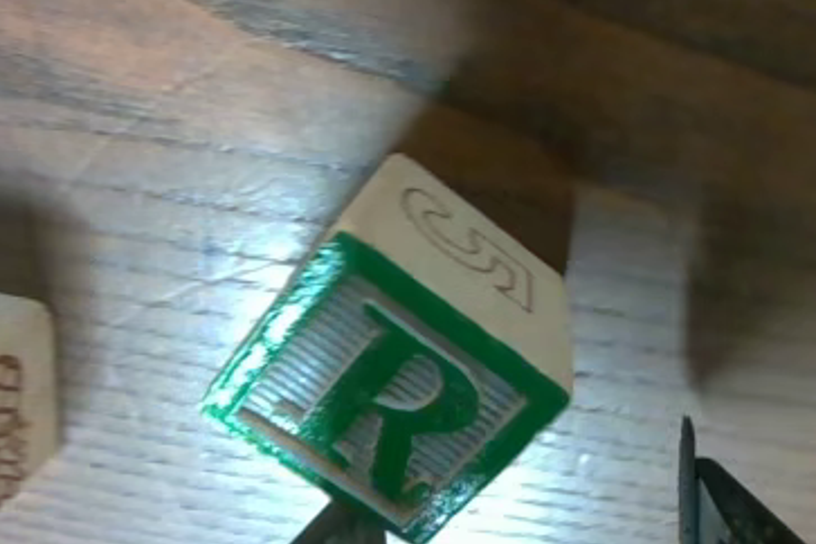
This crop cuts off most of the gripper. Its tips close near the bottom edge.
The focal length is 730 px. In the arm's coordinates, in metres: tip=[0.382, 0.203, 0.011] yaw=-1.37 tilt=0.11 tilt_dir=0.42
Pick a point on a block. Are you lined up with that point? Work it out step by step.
Block: pixel (394, 381)
Going straight down, the gripper lands at: (516, 450)
Error right in the image: about -0.011 m
Error up in the image: about 0.029 m
Image right, in the arm's axes = (cos(yaw), sin(yaw)) = (cos(-1.37), sin(-1.37)) = (0.199, -0.980)
Image up, in the arm's axes = (-sin(yaw), cos(yaw)) = (0.980, 0.199)
Move = error right * image right + error up * image up = -0.011 * (0.199, -0.980) + 0.029 * (0.980, 0.199) = (0.026, 0.017) m
Target = tip + move = (0.382, 0.203) + (0.026, 0.017) = (0.408, 0.220) m
Distance to move = sqrt(0.026^2 + 0.017^2) = 0.031 m
Lined up (within 0.02 m)? 0.031 >= 0.02, so no
